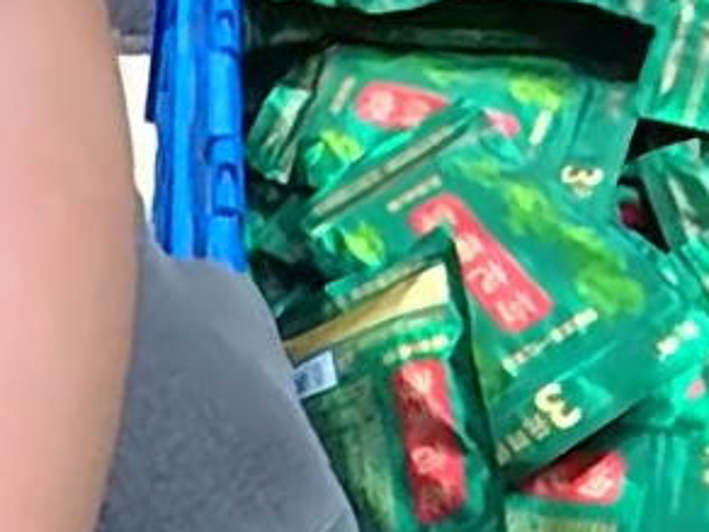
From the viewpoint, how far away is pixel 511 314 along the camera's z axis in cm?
51.0

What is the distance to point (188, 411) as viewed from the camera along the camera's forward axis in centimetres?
26.0

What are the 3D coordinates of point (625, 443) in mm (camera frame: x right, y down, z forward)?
(94, 62, 488)

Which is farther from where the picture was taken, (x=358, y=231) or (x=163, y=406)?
(x=358, y=231)

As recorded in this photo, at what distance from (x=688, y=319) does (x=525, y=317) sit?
0.185 feet

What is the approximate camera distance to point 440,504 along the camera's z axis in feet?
1.500

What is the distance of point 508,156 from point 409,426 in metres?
0.144

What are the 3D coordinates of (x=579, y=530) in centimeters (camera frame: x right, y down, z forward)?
(7.6, 9.0, 47.3)

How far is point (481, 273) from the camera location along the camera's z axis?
522 millimetres

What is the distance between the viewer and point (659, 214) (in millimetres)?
586

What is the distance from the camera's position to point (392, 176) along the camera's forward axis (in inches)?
22.38

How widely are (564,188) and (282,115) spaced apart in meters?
0.126

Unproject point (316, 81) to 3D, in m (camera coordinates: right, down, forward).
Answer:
(-0.017, -0.081, 0.605)

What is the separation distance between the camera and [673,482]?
18.70 inches

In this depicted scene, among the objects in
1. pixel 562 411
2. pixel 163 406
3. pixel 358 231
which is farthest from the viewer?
pixel 358 231

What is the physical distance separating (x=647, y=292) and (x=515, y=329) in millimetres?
49

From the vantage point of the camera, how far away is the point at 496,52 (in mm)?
618

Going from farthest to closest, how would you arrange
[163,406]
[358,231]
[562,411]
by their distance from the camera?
[358,231], [562,411], [163,406]

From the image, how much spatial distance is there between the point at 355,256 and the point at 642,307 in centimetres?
11.0

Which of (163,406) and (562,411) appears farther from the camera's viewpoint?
(562,411)

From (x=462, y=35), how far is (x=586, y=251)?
145 millimetres

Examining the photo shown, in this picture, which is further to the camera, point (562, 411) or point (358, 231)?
point (358, 231)

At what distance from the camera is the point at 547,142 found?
23.24 inches
